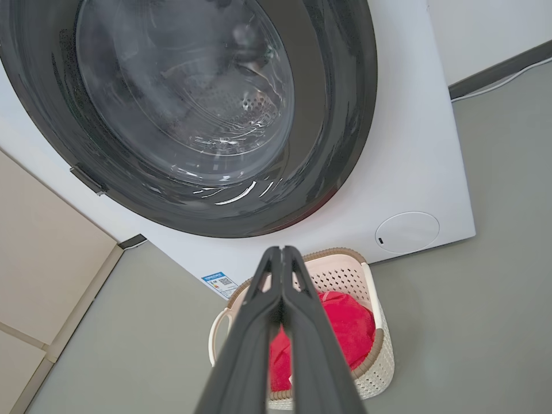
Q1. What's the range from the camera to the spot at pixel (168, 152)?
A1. ~51.9 cm

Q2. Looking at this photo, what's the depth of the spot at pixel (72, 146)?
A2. ~48.1 cm

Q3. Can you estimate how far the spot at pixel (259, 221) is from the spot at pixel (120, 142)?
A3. ~28.0 cm

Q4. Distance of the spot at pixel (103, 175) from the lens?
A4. ~51.4 cm

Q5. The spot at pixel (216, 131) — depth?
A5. ~49.3 cm

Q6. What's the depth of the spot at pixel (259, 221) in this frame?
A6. ~52.3 cm

